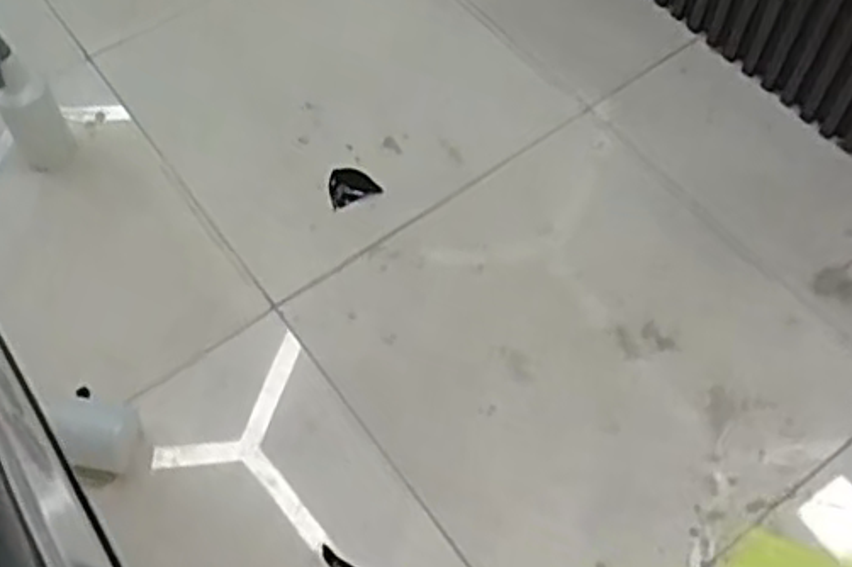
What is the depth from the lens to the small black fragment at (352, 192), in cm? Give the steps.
Edges: (331, 206), (382, 187)
Actual span across the view: about 8.4 cm
Span in pixels = sqrt((382 - 331)^2 + (206 - 187)^2) = 54 px
Focal length: about 970 px
Distance = focal length * actual span / span in pixels = 970 * 8.4 / 54 = 150.9 cm
